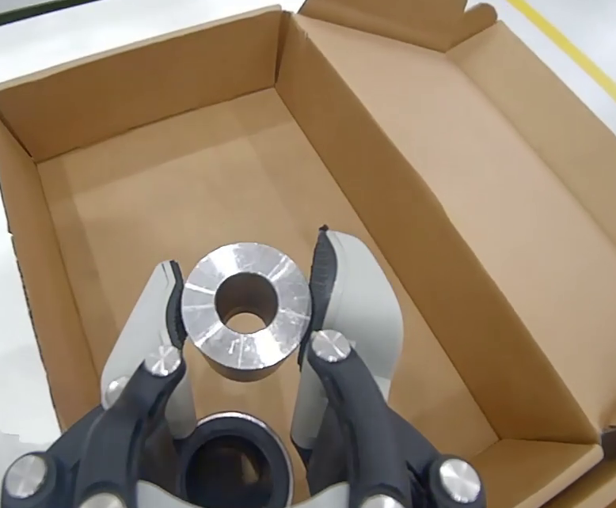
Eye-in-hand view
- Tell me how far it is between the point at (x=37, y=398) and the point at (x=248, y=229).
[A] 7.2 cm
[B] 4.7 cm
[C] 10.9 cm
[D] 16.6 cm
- D
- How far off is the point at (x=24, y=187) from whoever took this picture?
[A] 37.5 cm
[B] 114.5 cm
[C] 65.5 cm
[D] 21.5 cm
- D
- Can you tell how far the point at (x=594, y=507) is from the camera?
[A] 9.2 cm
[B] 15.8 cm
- B
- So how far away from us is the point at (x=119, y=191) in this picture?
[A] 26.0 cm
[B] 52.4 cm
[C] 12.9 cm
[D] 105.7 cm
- A
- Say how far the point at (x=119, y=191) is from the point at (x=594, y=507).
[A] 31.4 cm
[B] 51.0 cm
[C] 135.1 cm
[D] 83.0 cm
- A
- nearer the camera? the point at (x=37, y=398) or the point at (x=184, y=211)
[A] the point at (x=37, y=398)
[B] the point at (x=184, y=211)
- A
